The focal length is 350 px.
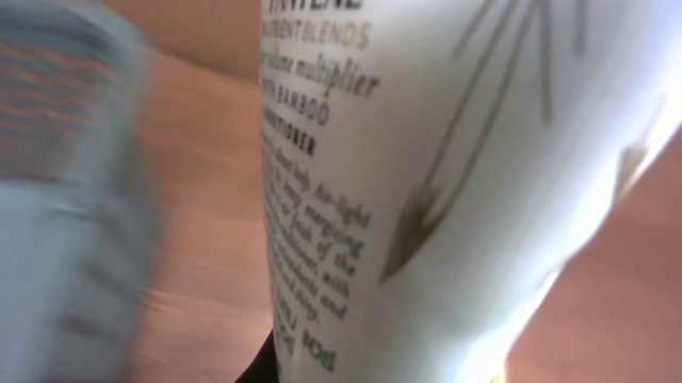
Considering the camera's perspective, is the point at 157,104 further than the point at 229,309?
Yes

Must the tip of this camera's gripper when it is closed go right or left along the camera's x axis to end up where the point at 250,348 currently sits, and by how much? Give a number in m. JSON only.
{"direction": "left", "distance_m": 0.110}

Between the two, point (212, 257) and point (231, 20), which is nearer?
point (212, 257)

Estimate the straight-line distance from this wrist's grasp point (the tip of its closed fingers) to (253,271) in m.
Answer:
0.39

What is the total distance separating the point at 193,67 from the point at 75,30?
0.39 metres

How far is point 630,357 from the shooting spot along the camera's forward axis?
0.51 meters

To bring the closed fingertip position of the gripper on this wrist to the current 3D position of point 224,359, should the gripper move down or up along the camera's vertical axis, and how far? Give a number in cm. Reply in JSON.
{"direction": "down", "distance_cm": 16.3}

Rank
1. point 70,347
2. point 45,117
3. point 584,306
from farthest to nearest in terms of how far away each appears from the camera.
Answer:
point 584,306 > point 70,347 > point 45,117

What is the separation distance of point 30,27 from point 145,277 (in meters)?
0.29

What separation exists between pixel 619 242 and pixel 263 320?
2.073 feet

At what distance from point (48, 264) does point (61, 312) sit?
60mm

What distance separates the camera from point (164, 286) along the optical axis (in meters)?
0.43

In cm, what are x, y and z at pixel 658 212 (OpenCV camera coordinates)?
(62.3, 3.9, 67.6)

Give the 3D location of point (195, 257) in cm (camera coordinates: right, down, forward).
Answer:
(-19.3, 8.6, 45.4)

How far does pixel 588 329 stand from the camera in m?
0.52

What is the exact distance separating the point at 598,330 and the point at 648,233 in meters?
0.26

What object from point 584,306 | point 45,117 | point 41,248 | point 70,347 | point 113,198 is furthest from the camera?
point 584,306

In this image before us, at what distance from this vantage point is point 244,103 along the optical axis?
1.952ft

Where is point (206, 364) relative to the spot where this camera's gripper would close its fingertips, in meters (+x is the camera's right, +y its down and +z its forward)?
(-0.157, 0.166, 0.304)

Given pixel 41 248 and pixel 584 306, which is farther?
pixel 584 306

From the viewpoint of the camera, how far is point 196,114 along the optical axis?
0.56 meters

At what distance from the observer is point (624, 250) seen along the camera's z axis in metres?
0.61

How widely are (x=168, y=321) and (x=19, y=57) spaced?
0.30m

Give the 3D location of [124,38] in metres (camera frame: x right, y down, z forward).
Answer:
(-0.155, -0.109, 0.243)

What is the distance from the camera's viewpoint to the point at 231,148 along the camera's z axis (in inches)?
21.50

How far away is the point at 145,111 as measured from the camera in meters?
0.55

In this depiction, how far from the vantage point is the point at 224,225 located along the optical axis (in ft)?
1.59
